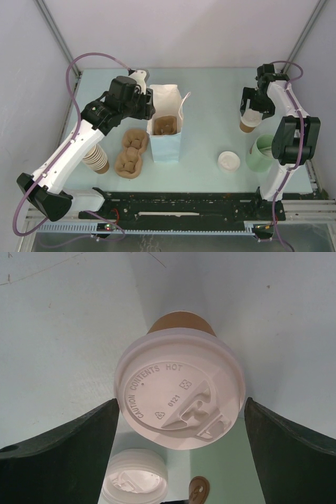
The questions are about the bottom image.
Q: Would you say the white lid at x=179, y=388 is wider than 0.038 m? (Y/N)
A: Y
